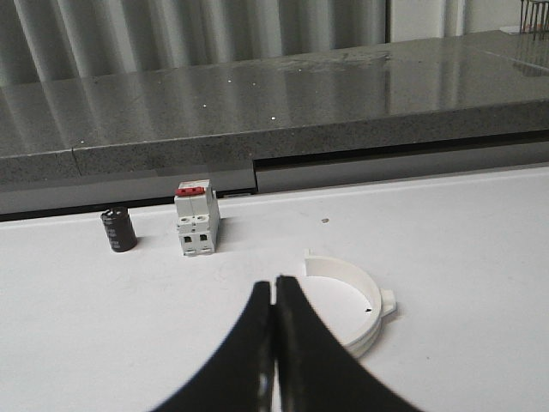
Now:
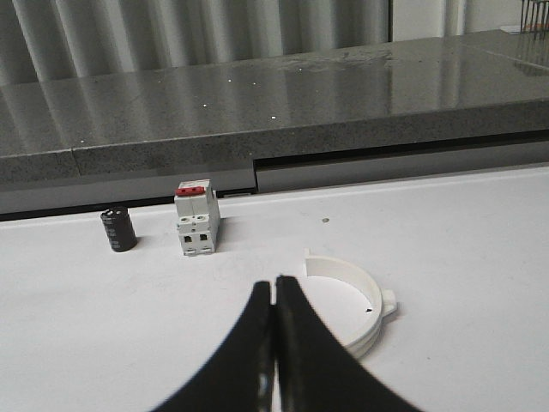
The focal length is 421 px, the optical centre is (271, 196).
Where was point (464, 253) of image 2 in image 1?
[463, 253]
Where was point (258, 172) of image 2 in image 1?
[258, 173]
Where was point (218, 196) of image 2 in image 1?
[218, 196]
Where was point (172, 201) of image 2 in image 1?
[173, 201]
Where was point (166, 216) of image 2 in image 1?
[167, 217]
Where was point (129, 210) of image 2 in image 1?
[130, 211]
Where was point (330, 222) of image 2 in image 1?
[330, 223]
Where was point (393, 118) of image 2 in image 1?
[392, 118]
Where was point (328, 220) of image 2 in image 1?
[327, 220]
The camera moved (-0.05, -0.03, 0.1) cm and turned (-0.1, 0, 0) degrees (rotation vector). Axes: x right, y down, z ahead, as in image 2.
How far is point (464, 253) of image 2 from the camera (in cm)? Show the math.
Same point in image 1: (463, 253)
Lens distortion: small
With the camera's turn undone = (463, 253) rotated by (0.1, 0, 0) degrees = (463, 252)
Disparity in x = 463 − 464 = -1 px, too small to triangulate
Estimated depth ≈ 42.7 cm
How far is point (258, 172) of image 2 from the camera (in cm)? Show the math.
Same point in image 1: (258, 173)
Lens distortion: small
With the camera's turn undone = (258, 173) rotated by (0.1, 0, 0) degrees = (258, 172)
Disparity in x = 258 − 258 = 0 px, too small to triangulate
Estimated depth ≈ 58.7 cm
